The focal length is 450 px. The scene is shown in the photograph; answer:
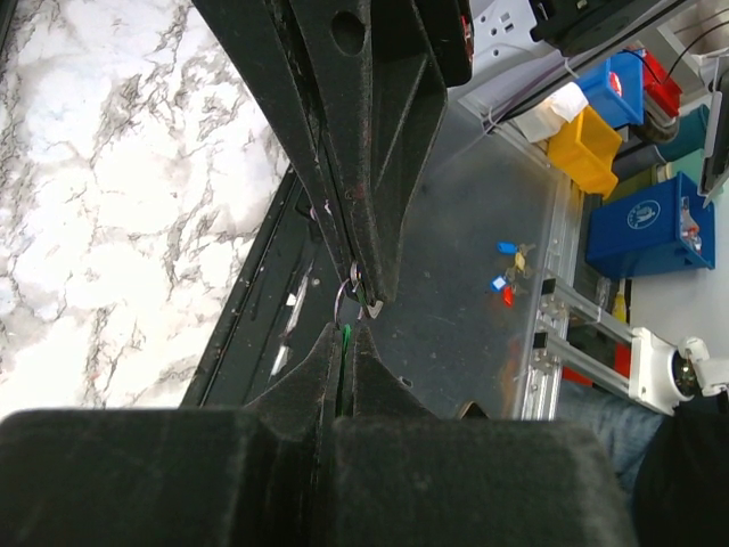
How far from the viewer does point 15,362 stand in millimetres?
425

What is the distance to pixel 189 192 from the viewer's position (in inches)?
21.36

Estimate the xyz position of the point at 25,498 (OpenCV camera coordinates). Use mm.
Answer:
(-23, 15, 30)

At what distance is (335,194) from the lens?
0.13 meters

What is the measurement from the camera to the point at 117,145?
50.9 centimetres

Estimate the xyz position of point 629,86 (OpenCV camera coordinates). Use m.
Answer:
(0.600, -0.442, 1.011)

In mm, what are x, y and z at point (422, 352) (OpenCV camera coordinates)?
(83, 112, 679)

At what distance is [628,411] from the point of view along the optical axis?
891mm

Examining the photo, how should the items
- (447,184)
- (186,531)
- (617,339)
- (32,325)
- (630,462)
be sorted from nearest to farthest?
(186,531), (32,325), (447,184), (630,462), (617,339)

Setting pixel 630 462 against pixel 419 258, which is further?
pixel 630 462

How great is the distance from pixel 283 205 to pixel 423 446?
59.5 cm

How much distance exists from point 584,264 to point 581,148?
5.578 feet

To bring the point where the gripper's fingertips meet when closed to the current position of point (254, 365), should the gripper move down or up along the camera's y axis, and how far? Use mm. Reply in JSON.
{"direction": "down", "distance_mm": 86}

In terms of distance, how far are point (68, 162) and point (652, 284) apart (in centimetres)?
266.4

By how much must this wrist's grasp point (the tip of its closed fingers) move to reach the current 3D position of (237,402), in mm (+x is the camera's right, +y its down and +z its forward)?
(-147, 127, 376)

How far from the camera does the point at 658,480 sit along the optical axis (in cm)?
82.6

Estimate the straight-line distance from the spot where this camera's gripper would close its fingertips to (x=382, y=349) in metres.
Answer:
0.50

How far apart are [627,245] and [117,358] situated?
92.24 inches

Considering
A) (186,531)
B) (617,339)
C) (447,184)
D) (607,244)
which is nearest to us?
(186,531)

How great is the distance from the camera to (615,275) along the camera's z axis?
2438 mm

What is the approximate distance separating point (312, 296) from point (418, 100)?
0.46 m

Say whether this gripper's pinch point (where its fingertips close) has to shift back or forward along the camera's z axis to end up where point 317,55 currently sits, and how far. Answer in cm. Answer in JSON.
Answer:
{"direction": "back", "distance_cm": 4.0}

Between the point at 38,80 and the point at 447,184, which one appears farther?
the point at 447,184

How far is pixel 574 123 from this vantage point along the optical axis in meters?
0.89

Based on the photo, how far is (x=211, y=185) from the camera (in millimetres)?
558

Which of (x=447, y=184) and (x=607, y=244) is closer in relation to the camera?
(x=447, y=184)

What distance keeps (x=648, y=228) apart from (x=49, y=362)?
2.40 metres
